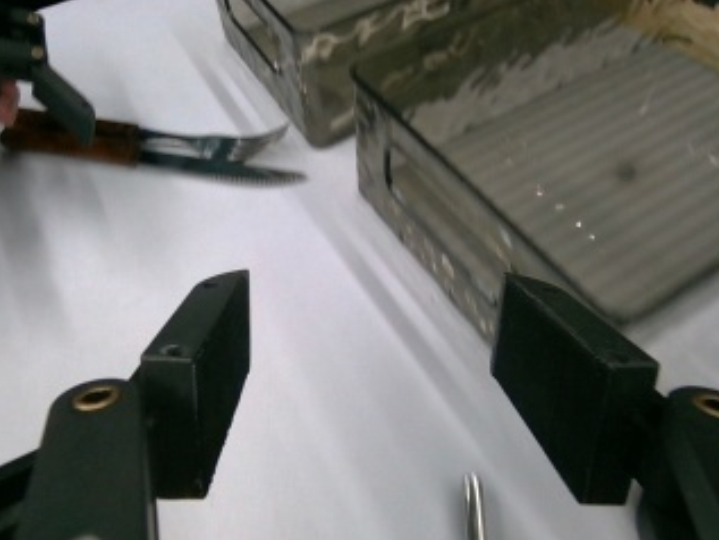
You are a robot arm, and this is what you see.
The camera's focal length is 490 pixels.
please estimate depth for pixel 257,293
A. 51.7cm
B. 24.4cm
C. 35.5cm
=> B
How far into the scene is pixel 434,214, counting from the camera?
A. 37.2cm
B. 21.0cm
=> B
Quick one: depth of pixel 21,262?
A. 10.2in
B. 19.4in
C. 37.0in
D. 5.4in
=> A
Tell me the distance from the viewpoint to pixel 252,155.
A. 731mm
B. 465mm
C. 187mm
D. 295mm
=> D
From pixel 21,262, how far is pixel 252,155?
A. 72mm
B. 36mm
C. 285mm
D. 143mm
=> D
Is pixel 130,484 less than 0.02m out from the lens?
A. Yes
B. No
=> B
